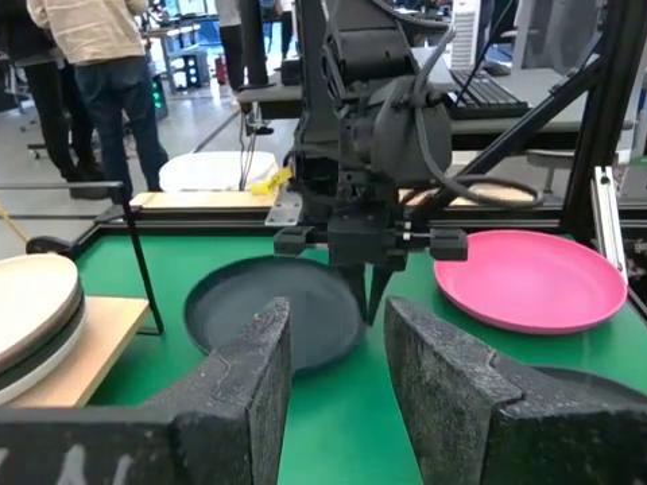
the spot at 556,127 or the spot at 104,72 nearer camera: The spot at 556,127
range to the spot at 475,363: 71 millimeters
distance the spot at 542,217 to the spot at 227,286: 469 millimeters
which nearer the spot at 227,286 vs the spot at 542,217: The spot at 227,286
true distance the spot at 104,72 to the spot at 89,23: 242 millimeters
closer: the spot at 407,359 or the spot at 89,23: The spot at 407,359
